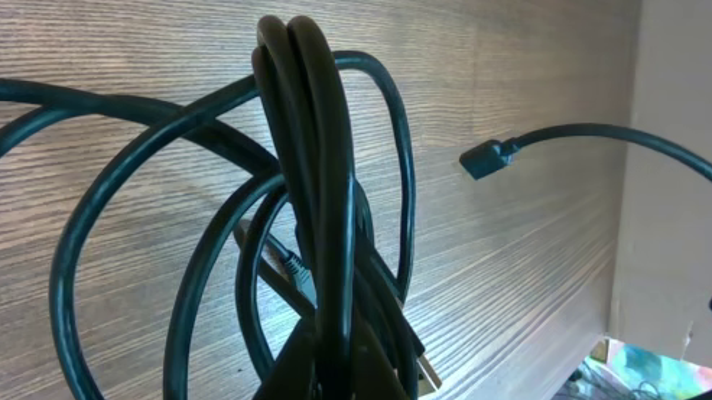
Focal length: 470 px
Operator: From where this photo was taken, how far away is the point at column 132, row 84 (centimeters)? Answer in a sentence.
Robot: Relative to the camera, the point at column 132, row 84 sits at a depth of 20 centimetres.
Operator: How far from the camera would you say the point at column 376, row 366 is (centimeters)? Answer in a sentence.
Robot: The depth of the point at column 376, row 366 is 7 centimetres.
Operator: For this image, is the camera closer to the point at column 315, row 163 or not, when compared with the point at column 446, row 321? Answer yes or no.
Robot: yes
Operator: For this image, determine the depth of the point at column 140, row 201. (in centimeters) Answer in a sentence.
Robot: The distance between the camera and the point at column 140, row 201 comes out to 22 centimetres.
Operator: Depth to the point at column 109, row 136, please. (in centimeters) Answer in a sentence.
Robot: The distance between the camera and the point at column 109, row 136 comes out to 20 centimetres.
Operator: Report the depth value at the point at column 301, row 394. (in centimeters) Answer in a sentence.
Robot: The distance between the lens and the point at column 301, row 394 is 6 centimetres.
